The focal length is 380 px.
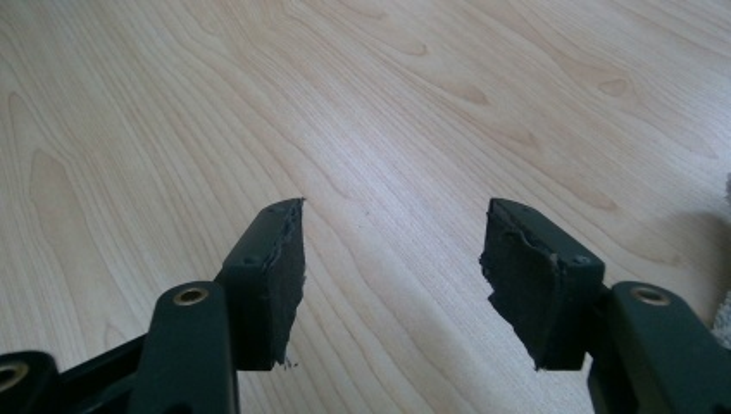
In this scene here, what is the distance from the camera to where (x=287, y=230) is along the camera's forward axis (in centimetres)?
8.9

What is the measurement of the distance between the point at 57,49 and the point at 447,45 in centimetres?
26.6

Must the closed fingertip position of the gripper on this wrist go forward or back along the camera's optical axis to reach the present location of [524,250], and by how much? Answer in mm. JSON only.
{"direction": "back", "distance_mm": 31}

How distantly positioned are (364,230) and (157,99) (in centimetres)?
15.8

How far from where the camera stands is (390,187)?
0.623ft

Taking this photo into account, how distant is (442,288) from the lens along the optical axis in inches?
6.57

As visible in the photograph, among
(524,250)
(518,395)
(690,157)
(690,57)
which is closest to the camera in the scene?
(524,250)

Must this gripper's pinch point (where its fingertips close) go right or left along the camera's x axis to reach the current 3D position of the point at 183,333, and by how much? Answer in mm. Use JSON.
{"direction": "left", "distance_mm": 38}

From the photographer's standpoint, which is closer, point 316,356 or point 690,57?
point 316,356

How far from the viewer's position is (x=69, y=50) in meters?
0.257

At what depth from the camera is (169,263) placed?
185mm

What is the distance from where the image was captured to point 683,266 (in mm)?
160

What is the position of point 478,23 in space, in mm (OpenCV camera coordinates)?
(71, -114, 230)

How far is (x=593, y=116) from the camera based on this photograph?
19.5 centimetres

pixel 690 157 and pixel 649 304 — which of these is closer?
pixel 649 304

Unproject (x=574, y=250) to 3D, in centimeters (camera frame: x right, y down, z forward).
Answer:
(4.2, 0.9, 7.4)

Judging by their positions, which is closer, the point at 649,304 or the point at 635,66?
the point at 649,304

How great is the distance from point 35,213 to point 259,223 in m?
0.194

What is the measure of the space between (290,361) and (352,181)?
9.0 centimetres

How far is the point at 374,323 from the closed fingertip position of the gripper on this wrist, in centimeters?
6.7

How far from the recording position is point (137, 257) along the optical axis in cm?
18.8

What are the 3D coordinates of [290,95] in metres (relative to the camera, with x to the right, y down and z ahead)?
(-0.043, -0.066, 0.221)

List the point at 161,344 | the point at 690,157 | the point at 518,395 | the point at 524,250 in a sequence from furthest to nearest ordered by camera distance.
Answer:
the point at 690,157, the point at 518,395, the point at 524,250, the point at 161,344

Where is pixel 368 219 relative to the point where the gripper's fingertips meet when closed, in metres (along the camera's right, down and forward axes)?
(-0.007, -0.002, 0.071)

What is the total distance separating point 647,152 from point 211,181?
224 mm

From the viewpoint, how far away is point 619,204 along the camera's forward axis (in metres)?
0.174

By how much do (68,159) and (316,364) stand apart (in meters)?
0.190
